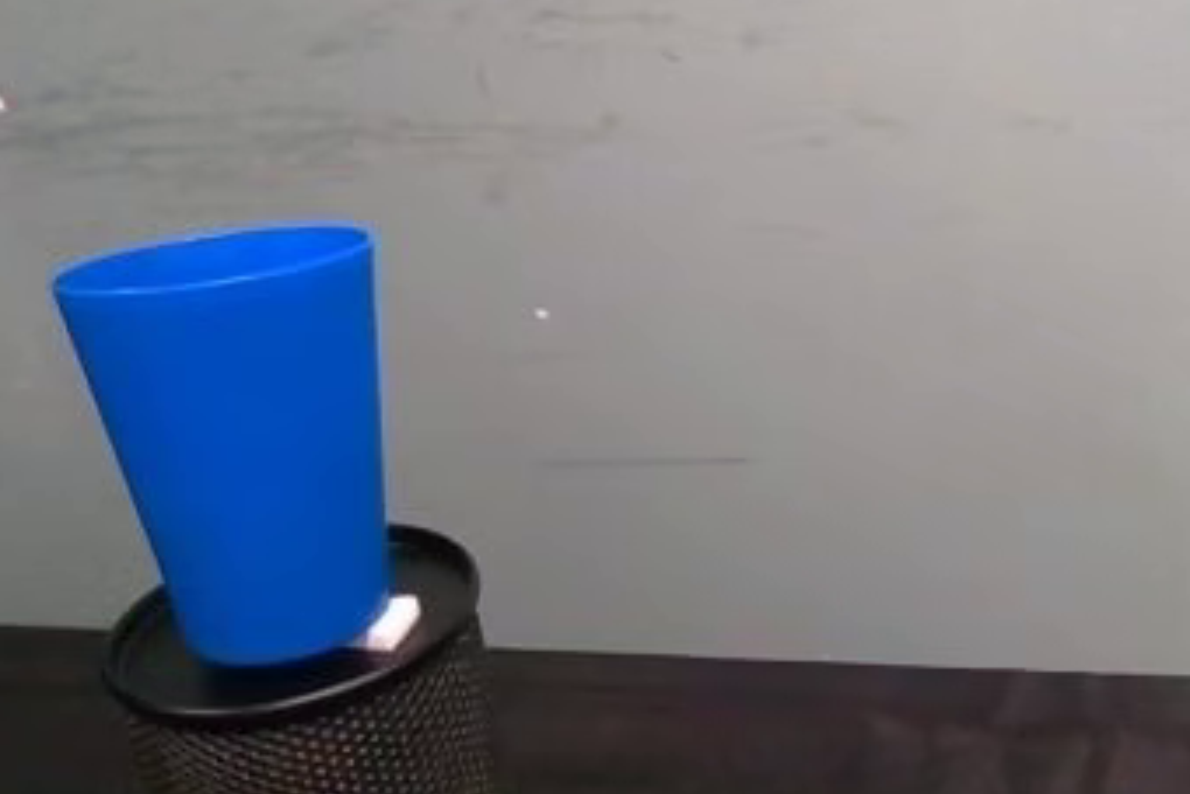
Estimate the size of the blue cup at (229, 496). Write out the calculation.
Physical span ~ 9.4 cm
Opposite edges: (211, 235), (241, 661)
Span in pixels = sqrt((241 - 211)**2 + (661 - 235)**2) = 427 px
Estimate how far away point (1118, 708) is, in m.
0.410
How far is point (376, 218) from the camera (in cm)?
77.4
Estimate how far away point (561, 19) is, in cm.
70.7
